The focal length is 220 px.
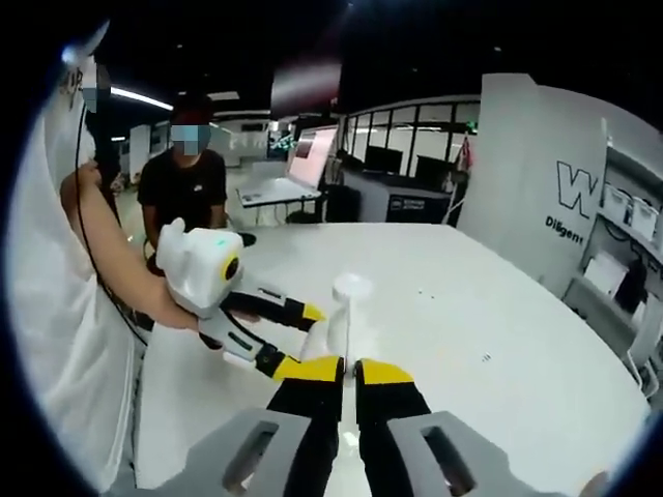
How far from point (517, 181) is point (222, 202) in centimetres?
276.6

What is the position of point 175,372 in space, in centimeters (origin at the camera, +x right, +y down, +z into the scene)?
(-25.0, 17.3, 22.5)

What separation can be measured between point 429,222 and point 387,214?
629 millimetres

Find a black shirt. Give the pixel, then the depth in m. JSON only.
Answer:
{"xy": [184, 186], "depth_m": 0.681}

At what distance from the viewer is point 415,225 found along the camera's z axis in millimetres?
1026

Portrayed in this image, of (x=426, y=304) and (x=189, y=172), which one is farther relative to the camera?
(x=189, y=172)

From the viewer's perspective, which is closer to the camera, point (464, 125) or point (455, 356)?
point (455, 356)

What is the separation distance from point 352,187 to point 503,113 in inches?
90.27

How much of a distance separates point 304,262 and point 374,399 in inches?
20.25

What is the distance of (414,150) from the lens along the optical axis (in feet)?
12.279

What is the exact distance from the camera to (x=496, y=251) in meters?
2.195

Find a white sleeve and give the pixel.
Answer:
(52, 331)

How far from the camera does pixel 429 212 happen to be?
2529mm

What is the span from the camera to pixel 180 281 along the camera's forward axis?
15.0 centimetres

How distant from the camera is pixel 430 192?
2394 mm

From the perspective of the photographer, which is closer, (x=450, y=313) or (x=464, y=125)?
(x=450, y=313)

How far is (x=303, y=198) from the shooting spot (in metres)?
0.688

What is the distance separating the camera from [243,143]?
4.534 meters

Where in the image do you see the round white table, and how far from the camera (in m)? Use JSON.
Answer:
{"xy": [497, 311], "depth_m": 0.464}

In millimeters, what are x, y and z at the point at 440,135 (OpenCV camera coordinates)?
(1745, -2161, 3159)
